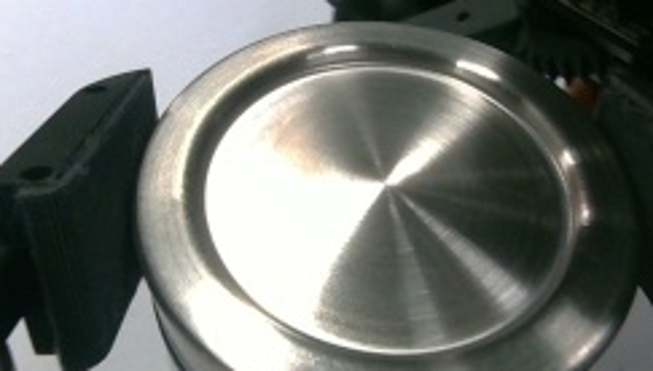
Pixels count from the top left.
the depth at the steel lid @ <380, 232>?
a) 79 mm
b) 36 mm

a)

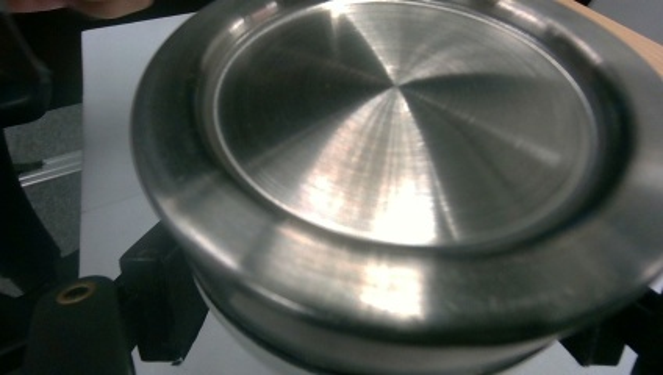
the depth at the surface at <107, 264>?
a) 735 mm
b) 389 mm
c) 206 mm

c)

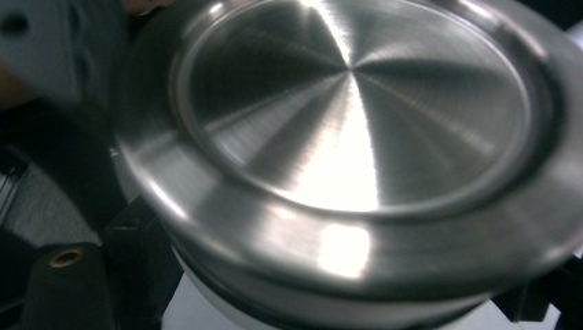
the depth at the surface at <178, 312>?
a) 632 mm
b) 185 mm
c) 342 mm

b)

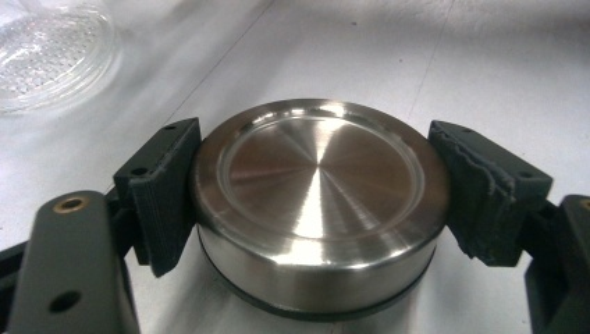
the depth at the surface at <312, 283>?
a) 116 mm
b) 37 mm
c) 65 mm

c)

